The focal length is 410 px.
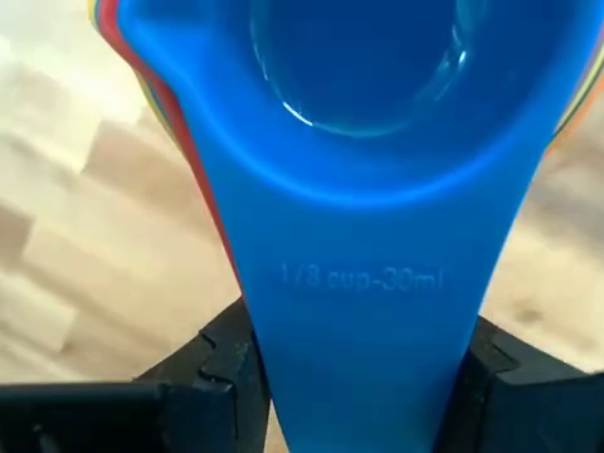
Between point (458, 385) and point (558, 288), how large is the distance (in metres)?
0.21

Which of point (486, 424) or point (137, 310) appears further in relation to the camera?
point (137, 310)

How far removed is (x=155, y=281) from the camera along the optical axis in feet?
0.87

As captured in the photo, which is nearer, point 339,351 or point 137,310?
point 339,351

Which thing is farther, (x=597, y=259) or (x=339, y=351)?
(x=597, y=259)

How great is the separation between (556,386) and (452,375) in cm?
2.5

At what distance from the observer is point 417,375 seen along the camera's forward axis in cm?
7.2

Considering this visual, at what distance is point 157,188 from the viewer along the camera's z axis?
0.834 feet

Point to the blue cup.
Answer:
[374, 76]

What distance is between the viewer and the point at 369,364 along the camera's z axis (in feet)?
0.23

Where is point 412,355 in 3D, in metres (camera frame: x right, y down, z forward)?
(0.019, 0.022, 0.069)

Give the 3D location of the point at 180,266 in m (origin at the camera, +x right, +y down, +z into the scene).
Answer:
(-0.078, 0.025, 0.261)

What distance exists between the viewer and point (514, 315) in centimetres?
24.5

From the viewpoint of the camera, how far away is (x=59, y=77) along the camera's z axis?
249 millimetres

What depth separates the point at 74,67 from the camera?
9.74 inches

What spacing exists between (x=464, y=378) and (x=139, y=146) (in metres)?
0.24

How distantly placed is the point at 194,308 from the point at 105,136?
122 millimetres

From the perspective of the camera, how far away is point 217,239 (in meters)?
0.26
